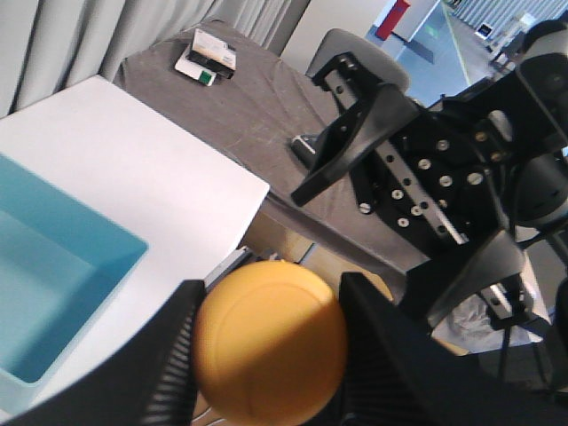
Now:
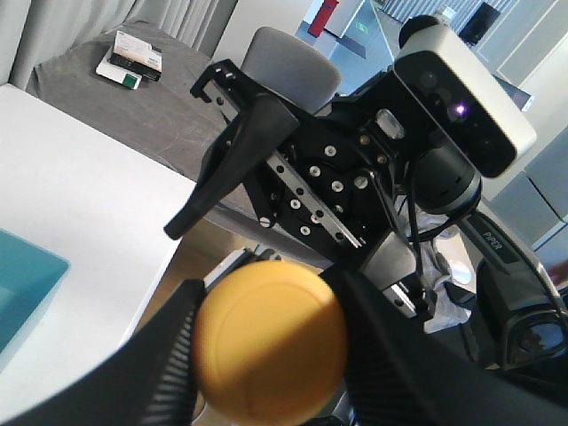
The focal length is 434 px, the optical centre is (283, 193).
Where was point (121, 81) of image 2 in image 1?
[197, 77]
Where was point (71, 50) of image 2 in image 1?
[153, 46]
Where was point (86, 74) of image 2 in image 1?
[166, 70]
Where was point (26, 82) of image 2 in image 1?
[113, 74]
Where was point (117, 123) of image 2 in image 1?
[192, 117]
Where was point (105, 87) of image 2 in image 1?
[182, 82]
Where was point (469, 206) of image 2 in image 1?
[563, 222]
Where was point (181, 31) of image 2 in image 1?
[253, 31]
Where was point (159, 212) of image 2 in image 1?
[224, 205]
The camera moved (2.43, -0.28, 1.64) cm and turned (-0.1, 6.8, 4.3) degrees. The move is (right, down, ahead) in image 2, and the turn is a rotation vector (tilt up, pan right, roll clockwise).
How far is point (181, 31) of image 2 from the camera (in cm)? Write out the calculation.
Match in image 1: (253, 31)
Lens distortion: small
Corrected for the turn = (253, 31) rotated by (0.1, -6.8, -4.3) degrees = (188, 32)
Parallax in x = 188 − 181 = 7 px, too small to triangulate
Depth ≈ 199.5 cm
